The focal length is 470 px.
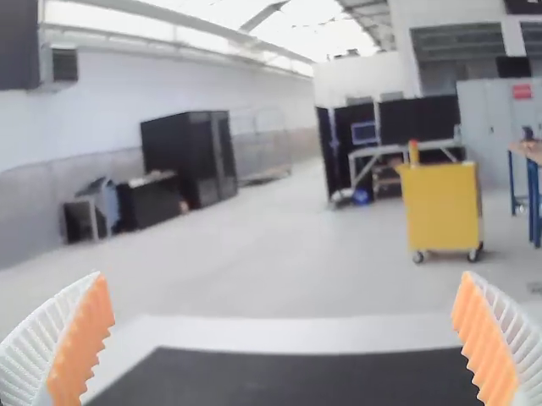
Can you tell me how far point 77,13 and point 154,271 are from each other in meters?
3.95

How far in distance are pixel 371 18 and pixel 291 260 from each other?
7.32 m

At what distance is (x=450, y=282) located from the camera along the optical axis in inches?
135.04

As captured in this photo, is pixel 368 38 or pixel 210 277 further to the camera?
pixel 368 38

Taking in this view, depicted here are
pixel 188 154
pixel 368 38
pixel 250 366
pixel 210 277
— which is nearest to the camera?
pixel 250 366

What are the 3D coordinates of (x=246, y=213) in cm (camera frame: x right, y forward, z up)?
(-49.5, 762.8, -0.8)

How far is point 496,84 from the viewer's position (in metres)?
6.79

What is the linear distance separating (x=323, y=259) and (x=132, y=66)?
4620mm

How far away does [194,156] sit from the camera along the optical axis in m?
7.75

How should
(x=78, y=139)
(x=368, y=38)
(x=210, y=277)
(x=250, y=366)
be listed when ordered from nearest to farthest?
(x=250, y=366), (x=210, y=277), (x=78, y=139), (x=368, y=38)

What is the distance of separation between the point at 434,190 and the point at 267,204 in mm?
4788

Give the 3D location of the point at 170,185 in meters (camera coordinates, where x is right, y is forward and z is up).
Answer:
(-1.782, 7.657, 0.459)

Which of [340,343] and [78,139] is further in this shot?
[78,139]

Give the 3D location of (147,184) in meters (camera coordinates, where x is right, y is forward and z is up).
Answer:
(-2.022, 7.066, 0.442)

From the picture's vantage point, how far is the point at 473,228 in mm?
3706

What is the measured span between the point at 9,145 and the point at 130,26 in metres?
2.95

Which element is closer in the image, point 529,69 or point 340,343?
point 340,343

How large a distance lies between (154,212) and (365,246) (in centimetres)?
375.4

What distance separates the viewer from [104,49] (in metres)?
6.29

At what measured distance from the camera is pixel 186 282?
424.9 centimetres

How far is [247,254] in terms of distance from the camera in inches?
199.49

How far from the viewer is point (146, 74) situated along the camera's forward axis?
720.4cm

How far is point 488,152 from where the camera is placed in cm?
705.8
